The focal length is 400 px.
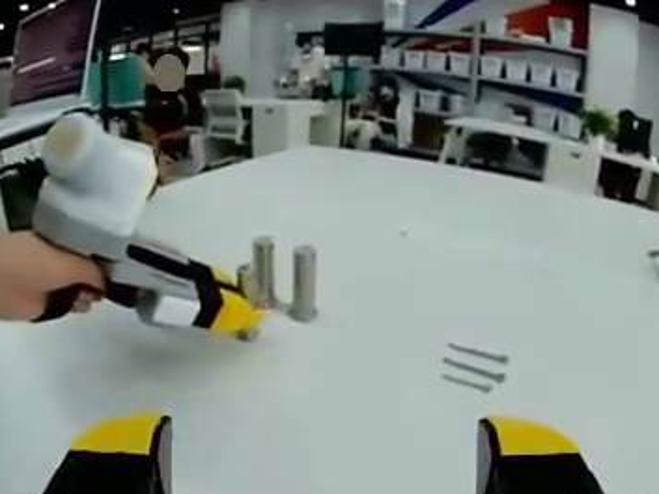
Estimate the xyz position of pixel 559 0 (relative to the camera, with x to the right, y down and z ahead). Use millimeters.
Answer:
(3254, -3391, 4017)

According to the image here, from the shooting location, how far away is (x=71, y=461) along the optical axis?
95mm

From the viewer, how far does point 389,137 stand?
474.5cm

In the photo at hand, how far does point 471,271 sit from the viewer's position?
45.5cm

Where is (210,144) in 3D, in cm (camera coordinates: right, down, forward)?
(-125.2, -108.9, 395.4)

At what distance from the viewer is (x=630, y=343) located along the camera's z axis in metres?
0.311

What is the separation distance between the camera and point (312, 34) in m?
5.364

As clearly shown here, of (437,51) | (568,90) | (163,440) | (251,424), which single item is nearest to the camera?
(163,440)

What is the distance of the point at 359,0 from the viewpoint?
200.85 inches

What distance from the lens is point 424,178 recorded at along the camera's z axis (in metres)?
0.903

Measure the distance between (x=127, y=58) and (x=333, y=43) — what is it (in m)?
2.782

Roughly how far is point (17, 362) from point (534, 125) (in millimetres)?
5578

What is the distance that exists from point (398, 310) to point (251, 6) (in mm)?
6573

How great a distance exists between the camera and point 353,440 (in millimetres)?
224

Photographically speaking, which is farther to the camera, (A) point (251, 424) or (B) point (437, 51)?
(B) point (437, 51)

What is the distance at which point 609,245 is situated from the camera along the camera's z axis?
56.4 cm

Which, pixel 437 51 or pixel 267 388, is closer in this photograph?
pixel 267 388

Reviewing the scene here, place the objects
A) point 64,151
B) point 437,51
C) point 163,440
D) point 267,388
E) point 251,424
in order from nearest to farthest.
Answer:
point 163,440 < point 64,151 < point 251,424 < point 267,388 < point 437,51

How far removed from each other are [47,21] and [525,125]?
5315mm

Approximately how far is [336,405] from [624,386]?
0.251 metres

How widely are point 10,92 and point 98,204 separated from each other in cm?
84.1

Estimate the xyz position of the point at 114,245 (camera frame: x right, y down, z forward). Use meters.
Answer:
(-0.123, -0.001, 0.204)

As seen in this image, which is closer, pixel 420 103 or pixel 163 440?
pixel 163 440
